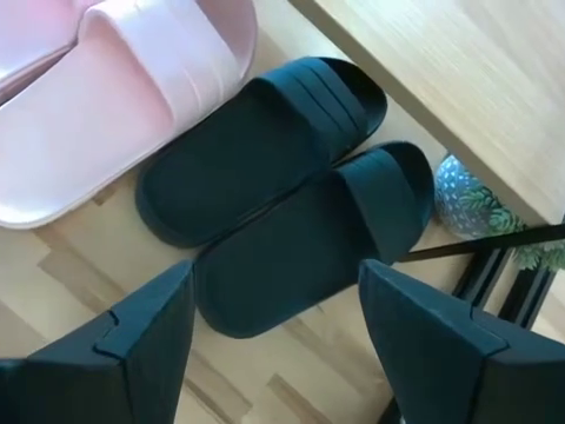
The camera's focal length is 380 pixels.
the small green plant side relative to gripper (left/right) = right
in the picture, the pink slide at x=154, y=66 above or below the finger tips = above
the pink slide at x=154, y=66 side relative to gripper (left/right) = left
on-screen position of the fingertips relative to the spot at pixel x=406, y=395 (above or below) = above
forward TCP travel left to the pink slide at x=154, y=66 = 0.163 m
